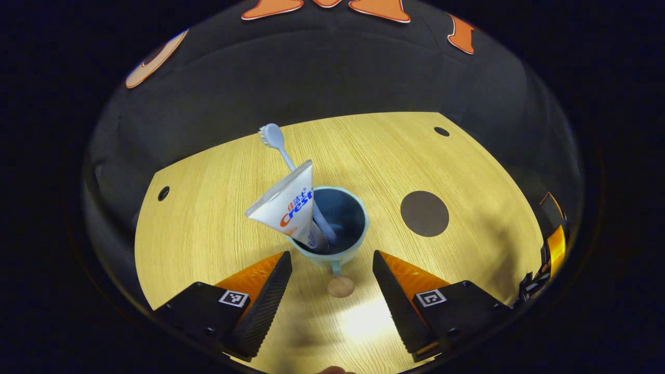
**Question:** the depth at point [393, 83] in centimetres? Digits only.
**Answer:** 36

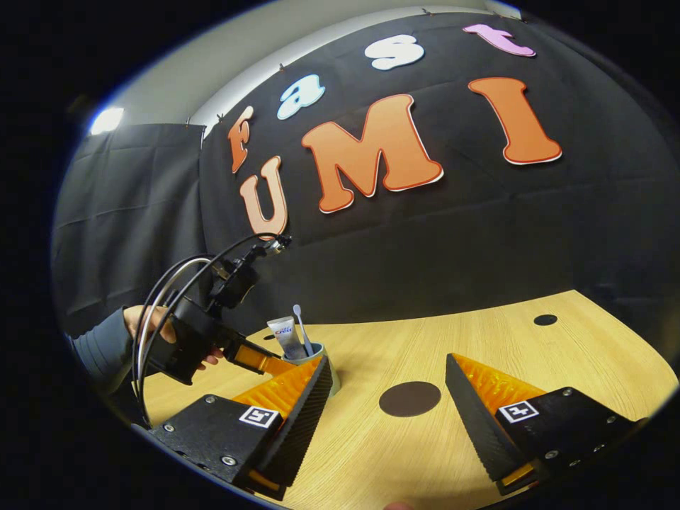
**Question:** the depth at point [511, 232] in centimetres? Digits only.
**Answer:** 40

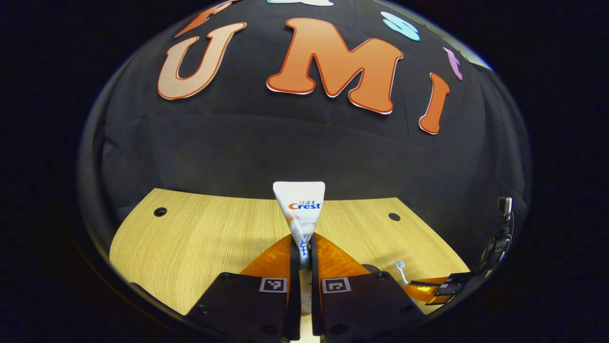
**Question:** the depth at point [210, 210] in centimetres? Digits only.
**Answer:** 43

